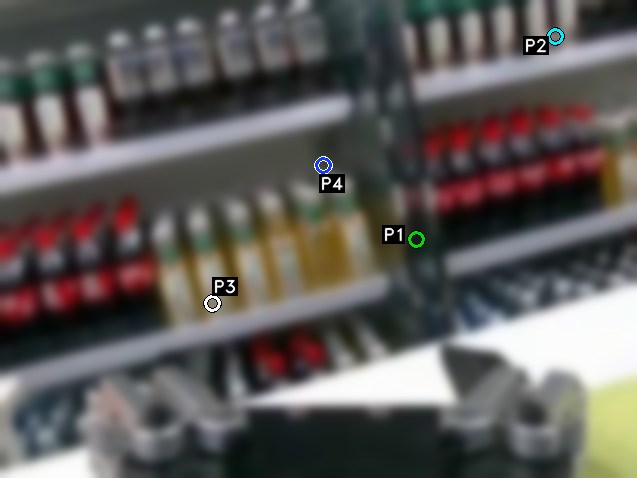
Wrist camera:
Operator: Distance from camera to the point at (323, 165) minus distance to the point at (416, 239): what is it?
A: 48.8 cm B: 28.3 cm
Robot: B: 28.3 cm
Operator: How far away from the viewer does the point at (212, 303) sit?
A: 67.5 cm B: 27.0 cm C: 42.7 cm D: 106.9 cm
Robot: D: 106.9 cm
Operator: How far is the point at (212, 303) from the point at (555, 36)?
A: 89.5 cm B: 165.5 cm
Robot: A: 89.5 cm
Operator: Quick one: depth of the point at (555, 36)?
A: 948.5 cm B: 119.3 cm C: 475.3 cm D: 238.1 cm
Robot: B: 119.3 cm
